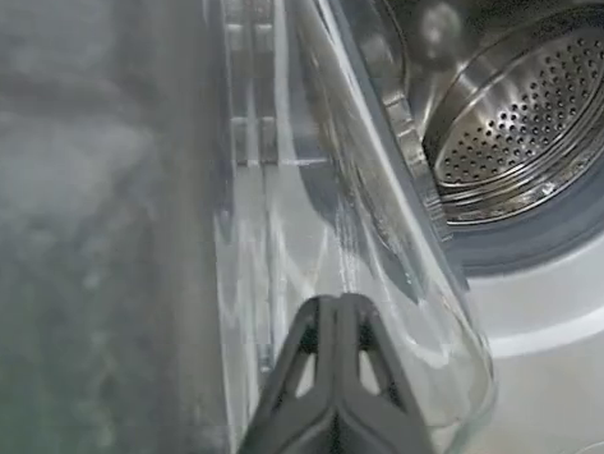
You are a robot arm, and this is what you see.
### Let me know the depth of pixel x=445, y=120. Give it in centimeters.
Somewhere near 87.5 centimeters.

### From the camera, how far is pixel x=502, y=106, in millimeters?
Estimated at 858 millimeters.

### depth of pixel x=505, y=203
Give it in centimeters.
Approximately 59.1 centimeters.

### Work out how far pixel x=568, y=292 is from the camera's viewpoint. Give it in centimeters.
The camera is 55.0 centimeters from pixel x=568, y=292.

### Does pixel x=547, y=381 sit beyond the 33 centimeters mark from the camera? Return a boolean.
true

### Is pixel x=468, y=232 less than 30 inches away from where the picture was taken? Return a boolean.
true

